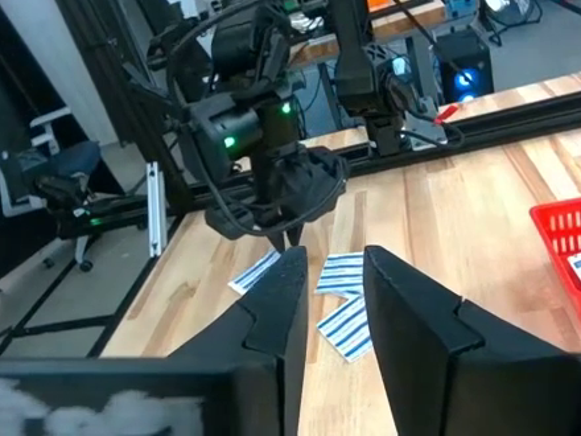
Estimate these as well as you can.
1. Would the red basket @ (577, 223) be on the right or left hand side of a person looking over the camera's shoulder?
right
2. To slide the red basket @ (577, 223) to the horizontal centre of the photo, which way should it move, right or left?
left
